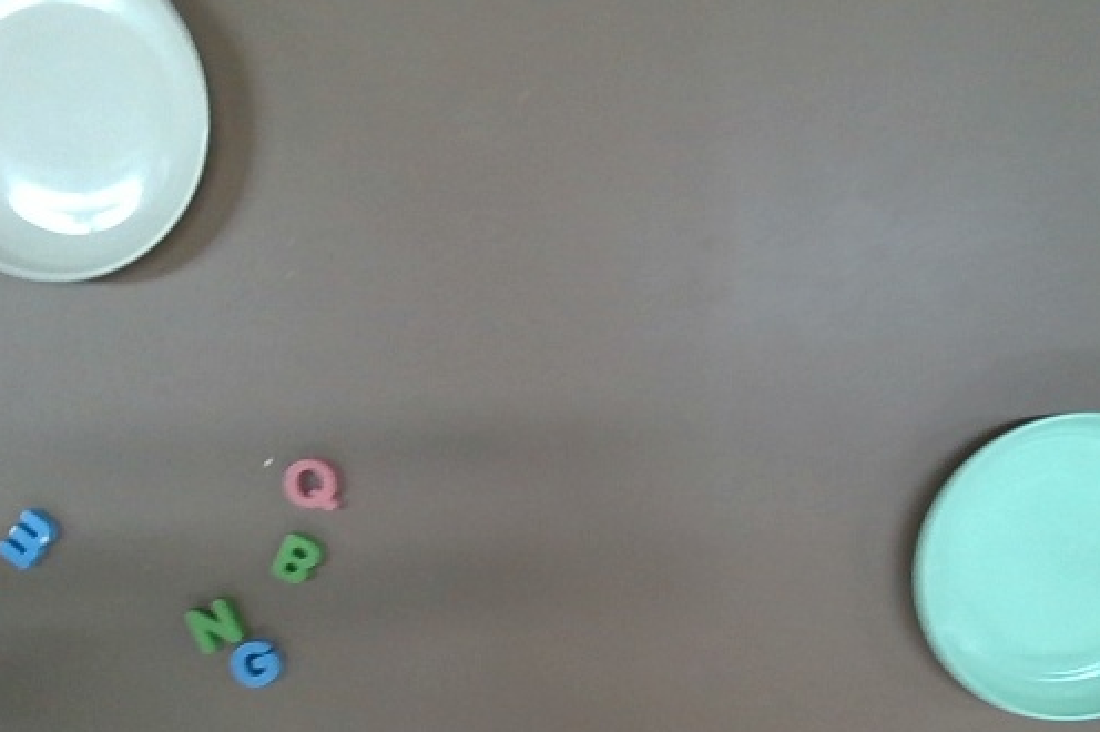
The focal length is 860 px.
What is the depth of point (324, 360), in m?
0.548
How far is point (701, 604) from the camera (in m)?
0.566
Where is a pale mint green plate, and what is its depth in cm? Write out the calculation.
Pixel: (1081, 553)
Opposite edges: (1078, 413), (1078, 717)
Size in pixels = 717 − 413 = 304 px
Physical size ≈ 19.6 cm
Distance = focal length × physical size ÷ size in pixels = 860 × 19.6 ÷ 304 = 55.4 cm
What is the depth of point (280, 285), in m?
0.541
